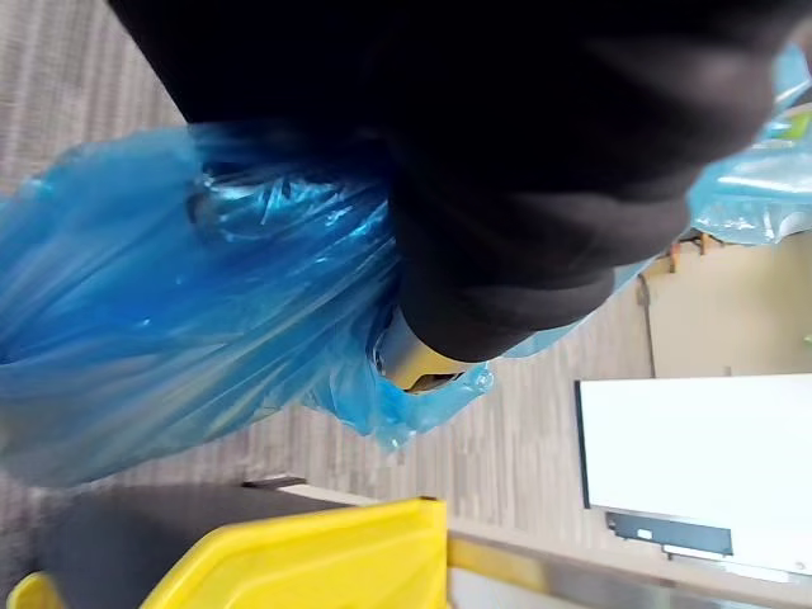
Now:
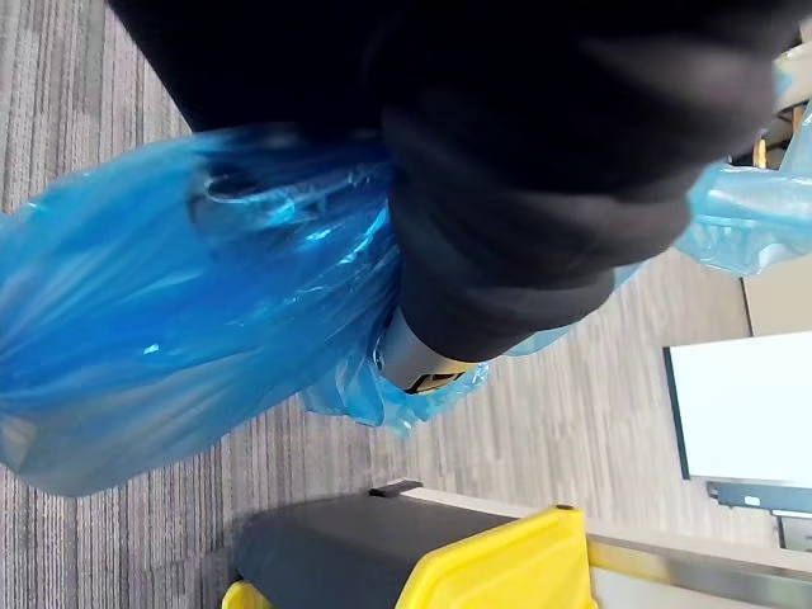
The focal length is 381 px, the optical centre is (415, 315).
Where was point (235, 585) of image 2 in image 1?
[32, 575]
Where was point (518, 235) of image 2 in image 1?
on the gripper
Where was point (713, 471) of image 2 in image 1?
[610, 501]
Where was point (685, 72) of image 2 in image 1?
on the gripper
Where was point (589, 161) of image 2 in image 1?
on the gripper
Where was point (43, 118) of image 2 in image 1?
out of view
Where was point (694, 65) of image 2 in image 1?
on the gripper
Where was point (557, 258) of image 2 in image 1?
on the gripper
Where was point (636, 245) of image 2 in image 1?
on the gripper
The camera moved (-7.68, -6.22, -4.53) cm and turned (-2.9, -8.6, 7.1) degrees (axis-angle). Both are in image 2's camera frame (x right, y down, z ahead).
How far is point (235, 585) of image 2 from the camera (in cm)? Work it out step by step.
In image 1: (32, 575)
Lens distortion: too large to triangulate
Estimated depth ≈ 55.5 cm
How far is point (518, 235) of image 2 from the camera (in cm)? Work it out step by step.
In image 1: it moves with the camera, so can't triangulate
Estimated depth ≈ 7.5 cm
